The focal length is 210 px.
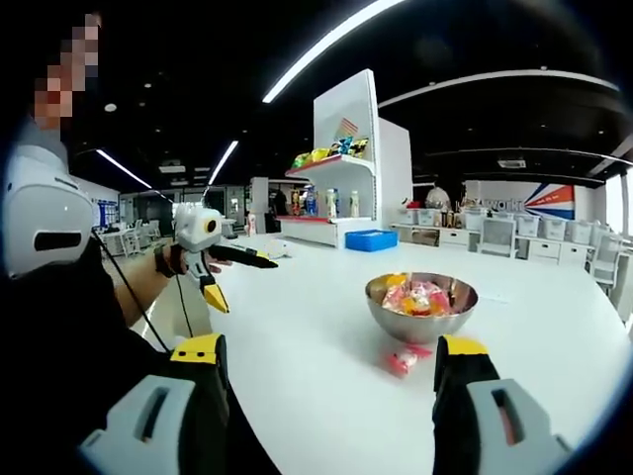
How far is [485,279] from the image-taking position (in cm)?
54.3

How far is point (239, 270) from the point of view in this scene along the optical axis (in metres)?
0.765

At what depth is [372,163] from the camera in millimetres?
1289

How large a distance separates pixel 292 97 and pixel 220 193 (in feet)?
15.337

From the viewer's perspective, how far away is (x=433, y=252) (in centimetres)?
100.0

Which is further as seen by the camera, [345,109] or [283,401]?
[345,109]

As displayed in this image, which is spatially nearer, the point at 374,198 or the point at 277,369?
the point at 277,369

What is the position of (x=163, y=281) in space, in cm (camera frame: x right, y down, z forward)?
(-34.3, 9.1, 33.6)

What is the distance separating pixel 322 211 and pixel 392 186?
2184 mm

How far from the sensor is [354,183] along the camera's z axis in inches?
55.67

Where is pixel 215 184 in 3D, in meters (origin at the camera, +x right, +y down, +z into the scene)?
(-3.805, -1.850, 6.283)

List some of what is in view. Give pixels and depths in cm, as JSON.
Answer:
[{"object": "bowl", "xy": [421, 309], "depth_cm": 31.2}]

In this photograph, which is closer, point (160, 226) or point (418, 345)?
point (418, 345)

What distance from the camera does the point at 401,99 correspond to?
254.9 centimetres

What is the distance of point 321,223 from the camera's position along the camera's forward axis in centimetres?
120.6

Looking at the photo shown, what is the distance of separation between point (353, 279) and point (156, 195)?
7549 millimetres

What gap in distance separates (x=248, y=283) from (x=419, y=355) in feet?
1.744

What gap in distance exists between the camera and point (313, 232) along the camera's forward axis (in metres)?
1.347
